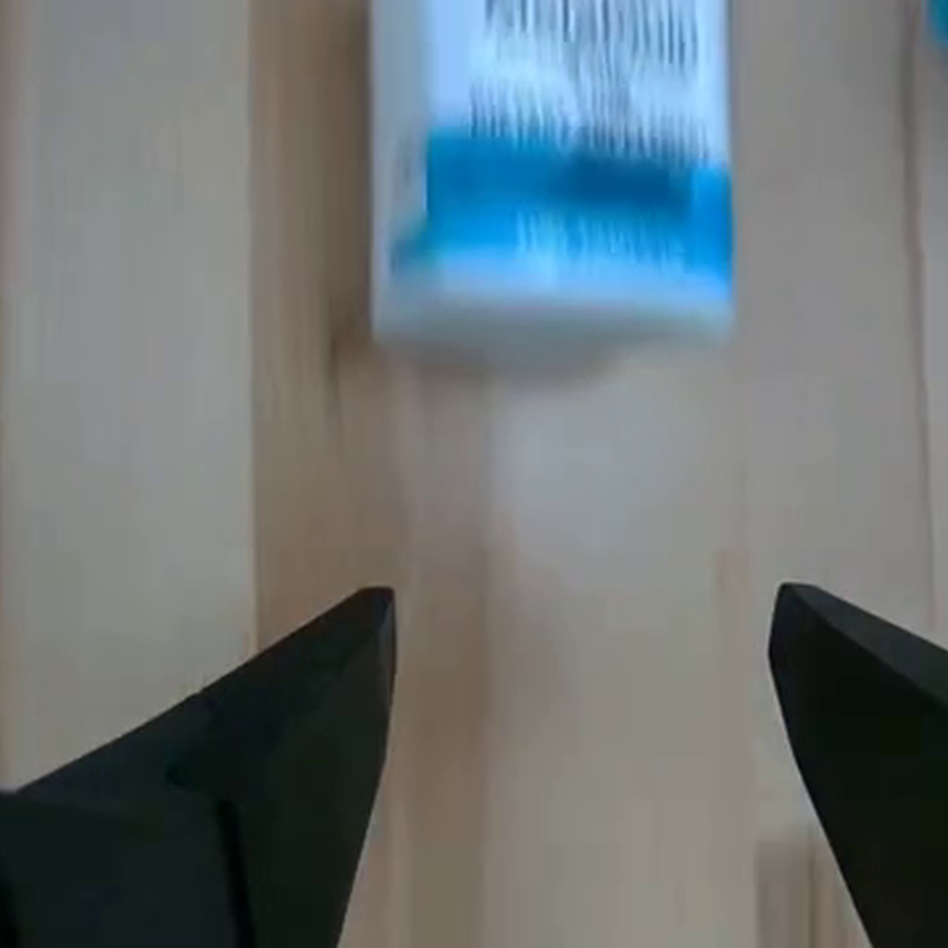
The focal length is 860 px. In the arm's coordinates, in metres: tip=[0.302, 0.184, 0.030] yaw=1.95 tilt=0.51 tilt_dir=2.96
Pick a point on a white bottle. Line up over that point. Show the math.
White bottle: pixel (549, 101)
Going straight down, the gripper lands at: (505, 604)
Offset right in the picture: about -0.007 m, after correcting for the viewing angle (in raw pixels, the point is right of the landing spot)
Offset up in the picture: about 0.067 m
Picture right, in the arm's axes = (cos(yaw), sin(yaw)) = (cos(1.95), sin(1.95)) = (-0.370, 0.929)
Picture up, in the arm's axes = (-sin(yaw), cos(yaw)) = (-0.929, -0.370)
Move = offset right * picture right + offset up * picture up = -0.007 * (-0.370, 0.929) + 0.067 * (-0.929, -0.370) = (-0.060, -0.031) m
Target = tip + move = (0.302, 0.184) + (-0.060, -0.031) = (0.242, 0.153) m
Length of the move = sqrt((-0.060)^2 + (-0.031)^2) = 0.068 m
Lined up before moving (within 0.02 m)? 0.068 >= 0.02, so no
